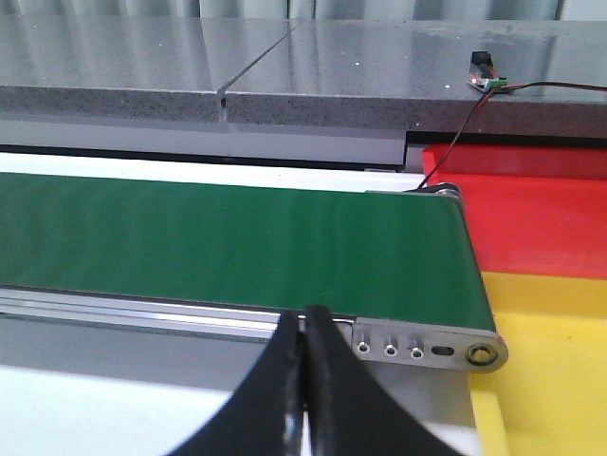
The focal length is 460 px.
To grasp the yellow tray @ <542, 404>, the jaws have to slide right.
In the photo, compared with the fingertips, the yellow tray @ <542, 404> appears lower.
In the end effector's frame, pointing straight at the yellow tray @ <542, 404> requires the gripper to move down.
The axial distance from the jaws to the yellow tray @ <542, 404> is 122 millimeters.
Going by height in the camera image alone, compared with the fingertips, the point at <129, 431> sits lower.
